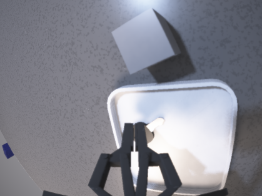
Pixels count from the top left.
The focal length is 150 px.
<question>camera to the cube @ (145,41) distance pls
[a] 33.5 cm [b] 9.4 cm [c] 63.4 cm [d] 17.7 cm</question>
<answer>b</answer>
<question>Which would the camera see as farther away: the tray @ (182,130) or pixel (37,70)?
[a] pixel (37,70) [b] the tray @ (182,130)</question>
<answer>a</answer>
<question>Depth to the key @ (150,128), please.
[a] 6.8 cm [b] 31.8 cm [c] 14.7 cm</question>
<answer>c</answer>
